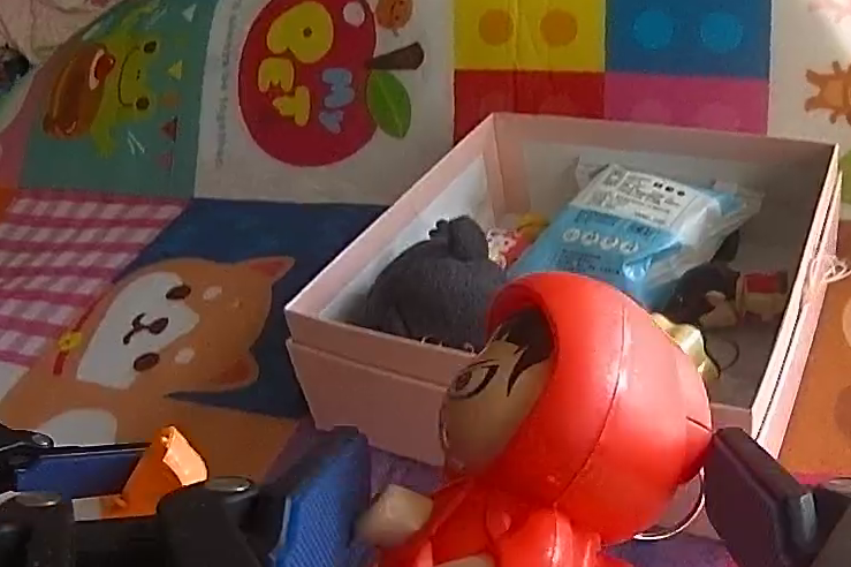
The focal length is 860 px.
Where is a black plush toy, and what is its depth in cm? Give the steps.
Pixel: (437, 289)
Edge pixels: (418, 339), (459, 217)
Span in pixels = √((459 - 418)² + (339 - 217)²) = 129 px
True span ≈ 5.3 cm
Depth = focal length × true span / span in pixels = 860 × 5.3 / 129 = 35.3 cm
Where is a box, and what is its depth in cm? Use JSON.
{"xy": [379, 384], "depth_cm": 33.1}
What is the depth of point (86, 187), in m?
0.61
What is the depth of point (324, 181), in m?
0.57
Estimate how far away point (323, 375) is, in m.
0.35
